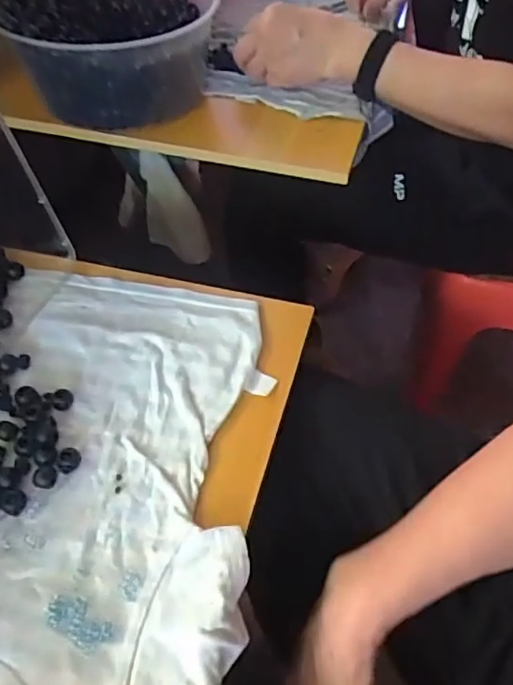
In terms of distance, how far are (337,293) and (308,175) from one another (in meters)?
0.60

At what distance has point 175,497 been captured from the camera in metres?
0.39

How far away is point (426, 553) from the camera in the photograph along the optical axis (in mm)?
366

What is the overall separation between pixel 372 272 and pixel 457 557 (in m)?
0.87

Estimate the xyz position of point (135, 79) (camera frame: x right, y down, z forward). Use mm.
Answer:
(-116, -253, 554)

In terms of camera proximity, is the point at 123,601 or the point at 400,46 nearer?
the point at 123,601

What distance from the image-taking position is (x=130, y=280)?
0.52 meters

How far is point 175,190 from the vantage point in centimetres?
78.6

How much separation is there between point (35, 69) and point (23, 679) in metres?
0.52

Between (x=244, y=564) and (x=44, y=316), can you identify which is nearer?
(x=244, y=564)

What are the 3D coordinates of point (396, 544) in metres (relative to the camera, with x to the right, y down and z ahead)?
(0.091, 0.131, 0.376)

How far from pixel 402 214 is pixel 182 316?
0.34 metres

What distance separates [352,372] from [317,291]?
17.5cm

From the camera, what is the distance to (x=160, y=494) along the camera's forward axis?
1.296 feet

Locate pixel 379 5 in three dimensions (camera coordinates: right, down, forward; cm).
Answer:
(16.6, -45.4, 75.9)

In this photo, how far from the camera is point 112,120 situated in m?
0.59

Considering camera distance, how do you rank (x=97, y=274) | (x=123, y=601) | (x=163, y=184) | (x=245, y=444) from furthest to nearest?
(x=163, y=184), (x=97, y=274), (x=245, y=444), (x=123, y=601)

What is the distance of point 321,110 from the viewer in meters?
0.62

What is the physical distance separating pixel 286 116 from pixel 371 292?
62.4 cm

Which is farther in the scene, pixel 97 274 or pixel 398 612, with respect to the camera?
pixel 97 274

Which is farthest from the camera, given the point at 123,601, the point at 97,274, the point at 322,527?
the point at 97,274

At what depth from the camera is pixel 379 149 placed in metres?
0.71

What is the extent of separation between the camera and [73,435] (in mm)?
427
